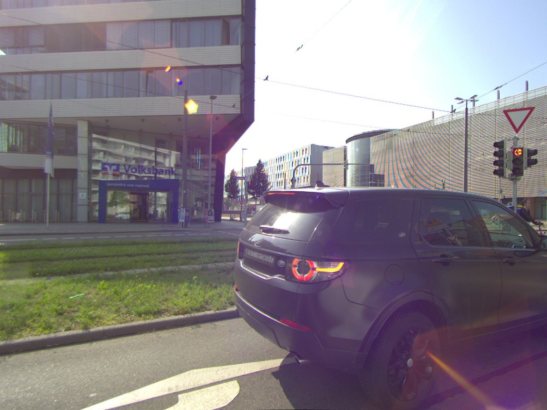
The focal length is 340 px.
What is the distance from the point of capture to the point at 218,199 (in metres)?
33.6

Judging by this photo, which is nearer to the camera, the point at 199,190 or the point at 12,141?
the point at 12,141

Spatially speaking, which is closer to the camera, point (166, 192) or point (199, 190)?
point (166, 192)

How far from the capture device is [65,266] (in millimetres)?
7241

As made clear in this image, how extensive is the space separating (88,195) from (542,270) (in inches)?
1323

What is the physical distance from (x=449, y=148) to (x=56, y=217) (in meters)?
74.8

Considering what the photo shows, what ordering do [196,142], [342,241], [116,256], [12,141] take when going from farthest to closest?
[196,142] → [12,141] → [116,256] → [342,241]

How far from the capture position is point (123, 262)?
308 inches

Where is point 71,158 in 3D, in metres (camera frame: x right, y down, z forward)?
(-17.60, -3.90, 30.90)

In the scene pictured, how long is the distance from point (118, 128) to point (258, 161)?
1407 centimetres

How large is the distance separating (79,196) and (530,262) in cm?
3217

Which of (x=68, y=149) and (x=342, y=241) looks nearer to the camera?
(x=342, y=241)

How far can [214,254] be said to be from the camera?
9413 millimetres

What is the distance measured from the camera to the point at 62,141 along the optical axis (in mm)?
31011

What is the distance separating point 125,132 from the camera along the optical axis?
32656mm

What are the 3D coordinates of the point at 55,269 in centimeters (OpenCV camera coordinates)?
(-435, 125, 710)

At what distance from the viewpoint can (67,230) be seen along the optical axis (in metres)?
17.8

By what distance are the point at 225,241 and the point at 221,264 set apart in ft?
15.7

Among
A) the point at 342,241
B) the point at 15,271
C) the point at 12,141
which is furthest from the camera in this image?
the point at 12,141

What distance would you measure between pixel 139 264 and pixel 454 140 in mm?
80145

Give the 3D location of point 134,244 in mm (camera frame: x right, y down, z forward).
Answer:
(-4877, 1344, 12304)

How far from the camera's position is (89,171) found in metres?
31.0

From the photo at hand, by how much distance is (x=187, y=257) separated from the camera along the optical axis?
8862 mm
